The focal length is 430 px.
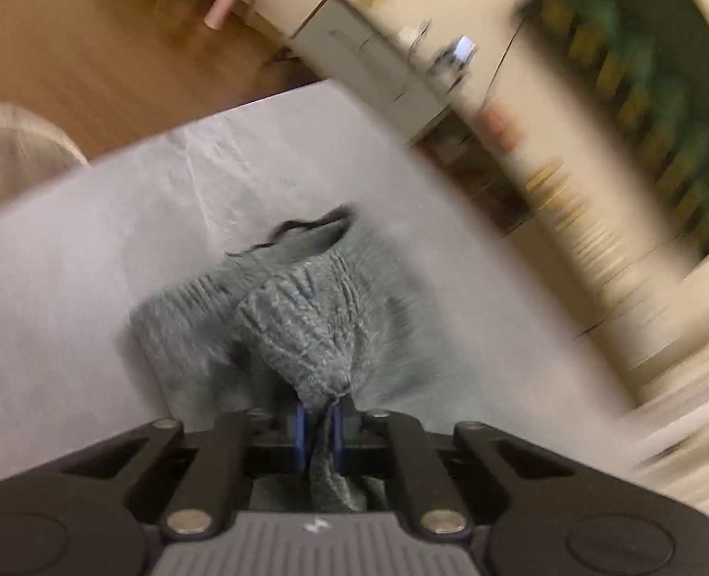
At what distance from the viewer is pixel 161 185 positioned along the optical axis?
227mm

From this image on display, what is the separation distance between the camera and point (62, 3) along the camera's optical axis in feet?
3.048

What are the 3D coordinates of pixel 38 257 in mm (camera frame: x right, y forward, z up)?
(-138, 152, 15)

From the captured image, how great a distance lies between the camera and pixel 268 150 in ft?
1.081

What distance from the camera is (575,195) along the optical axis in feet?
5.645

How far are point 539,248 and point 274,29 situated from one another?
1.510m

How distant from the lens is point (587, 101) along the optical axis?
1465mm

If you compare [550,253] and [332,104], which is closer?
[332,104]

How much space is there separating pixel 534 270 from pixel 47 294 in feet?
5.509

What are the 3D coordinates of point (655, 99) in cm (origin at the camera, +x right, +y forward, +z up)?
(123.6, 130.4, 76.5)

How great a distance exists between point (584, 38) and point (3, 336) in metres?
1.855

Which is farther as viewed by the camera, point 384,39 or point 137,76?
point 384,39

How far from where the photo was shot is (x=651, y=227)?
165.4 centimetres

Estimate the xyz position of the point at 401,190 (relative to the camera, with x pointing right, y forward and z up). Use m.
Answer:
(0.055, 0.484, 0.111)

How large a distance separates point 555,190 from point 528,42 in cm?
65.2

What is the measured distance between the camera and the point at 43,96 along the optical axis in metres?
0.734

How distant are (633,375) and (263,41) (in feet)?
7.446

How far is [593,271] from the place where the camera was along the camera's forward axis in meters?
1.595

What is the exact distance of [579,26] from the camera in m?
1.277

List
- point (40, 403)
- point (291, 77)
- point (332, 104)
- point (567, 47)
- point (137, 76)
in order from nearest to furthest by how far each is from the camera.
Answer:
point (40, 403) → point (332, 104) → point (137, 76) → point (567, 47) → point (291, 77)

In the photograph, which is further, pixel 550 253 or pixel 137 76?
pixel 550 253

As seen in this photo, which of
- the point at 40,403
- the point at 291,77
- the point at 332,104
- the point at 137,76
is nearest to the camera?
the point at 40,403

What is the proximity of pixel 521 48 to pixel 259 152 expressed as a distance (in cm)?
164.9
